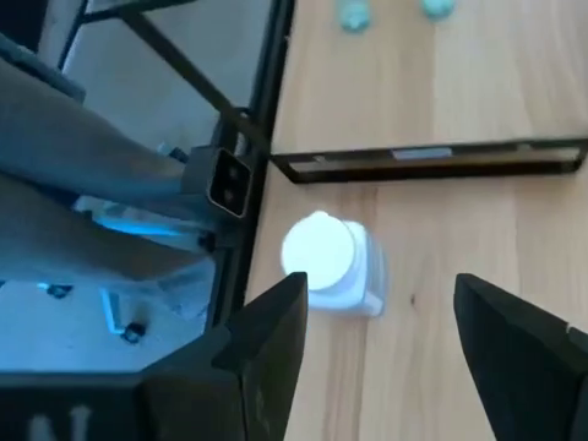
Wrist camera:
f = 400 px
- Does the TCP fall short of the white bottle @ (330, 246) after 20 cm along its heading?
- No
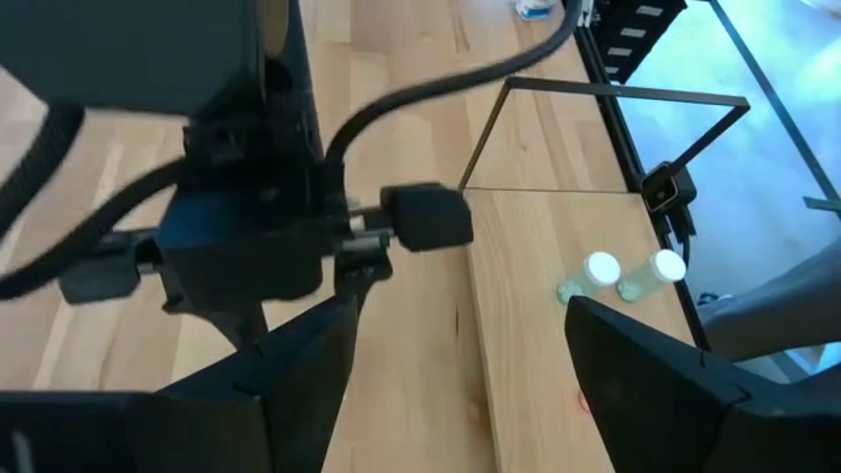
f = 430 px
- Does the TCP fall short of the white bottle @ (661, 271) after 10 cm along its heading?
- Yes
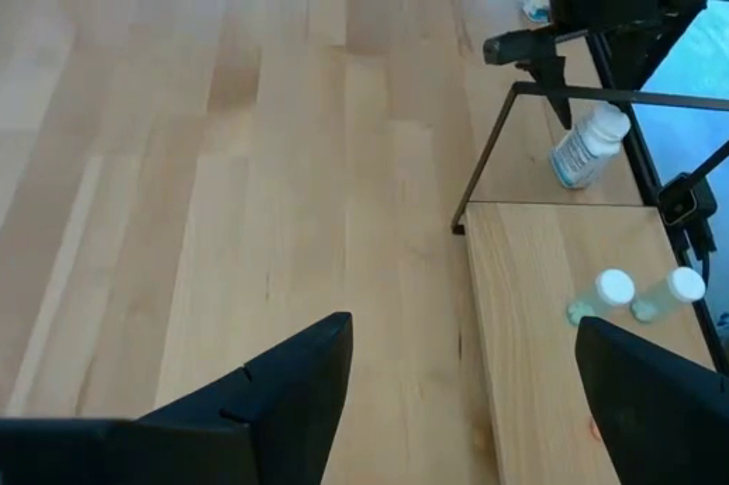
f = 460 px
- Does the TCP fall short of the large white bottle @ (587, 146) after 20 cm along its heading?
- Yes
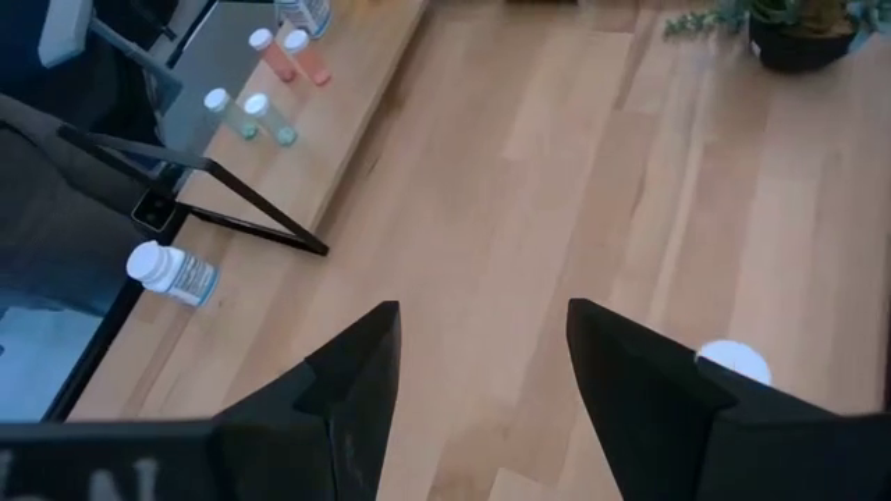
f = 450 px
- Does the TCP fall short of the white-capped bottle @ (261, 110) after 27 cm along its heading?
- Yes
